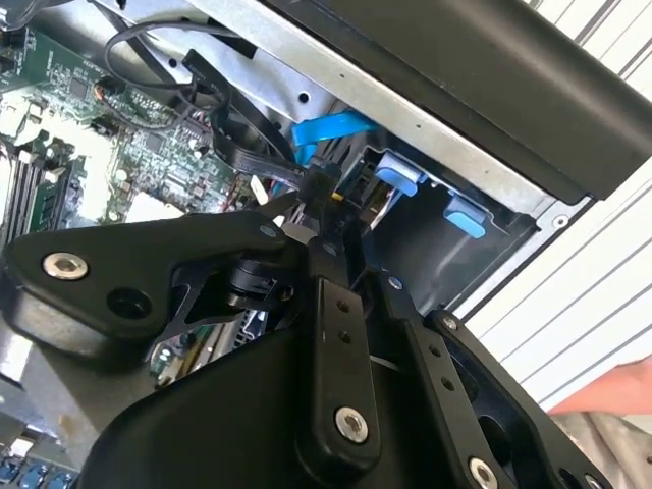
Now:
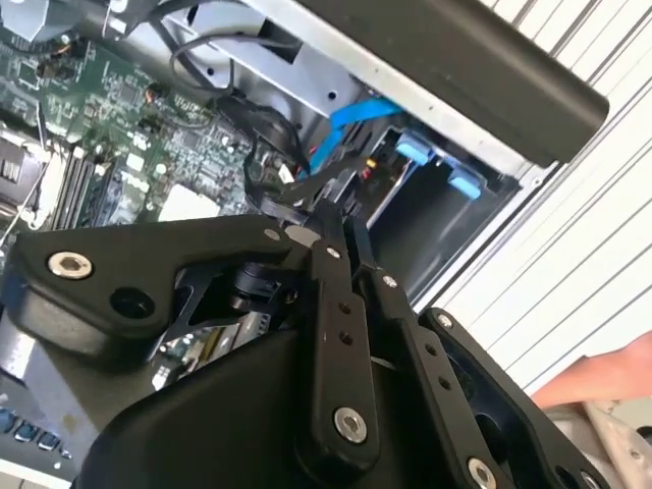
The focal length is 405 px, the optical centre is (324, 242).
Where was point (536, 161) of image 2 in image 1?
[560, 197]
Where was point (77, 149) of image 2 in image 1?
[23, 153]
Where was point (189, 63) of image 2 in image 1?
[146, 52]
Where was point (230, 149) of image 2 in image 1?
[198, 154]
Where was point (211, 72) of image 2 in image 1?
[173, 64]
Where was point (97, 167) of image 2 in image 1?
[47, 174]
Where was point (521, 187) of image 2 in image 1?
[538, 228]
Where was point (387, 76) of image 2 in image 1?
[358, 84]
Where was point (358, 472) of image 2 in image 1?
on the gripper
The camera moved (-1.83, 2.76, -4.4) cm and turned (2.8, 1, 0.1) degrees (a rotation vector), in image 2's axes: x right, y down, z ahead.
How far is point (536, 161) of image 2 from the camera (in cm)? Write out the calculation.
In image 1: (560, 197)
Lens distortion: small
With the camera's turn undone = (560, 197) rotated by (-2.8, -1, -0.1) degrees = (550, 217)
Disparity in y = 217 - 161 = 56 px
Pixels from centre = 217 - 242 = -25 px
Depth = (focal length × move down - pixels from centre × move ahead) / disparity = (405 × 2.76 - (-25) × (-4.4)) / 56 = (1117.8 - 110) / 56 = 1007.8 / 56 = 18.0 cm
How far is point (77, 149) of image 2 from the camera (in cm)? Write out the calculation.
In image 1: (23, 153)
Lens distortion: small
With the camera's turn undone = (23, 153) rotated by (-2.8, -1, -0.1) degrees = (15, 173)
Disparity in x = 15 - 77 = -62 px
Pixels from centre = 15 - 324 = -309 px
Depth = (focal length × move right - pixels from centre × move ahead) / disparity = (405 × (-1.83) - (-309) × (-4.4)) / (-62) = (-741.15 - 1359.6) / (-62) = -2100.75 / (-62) = 33.9 cm
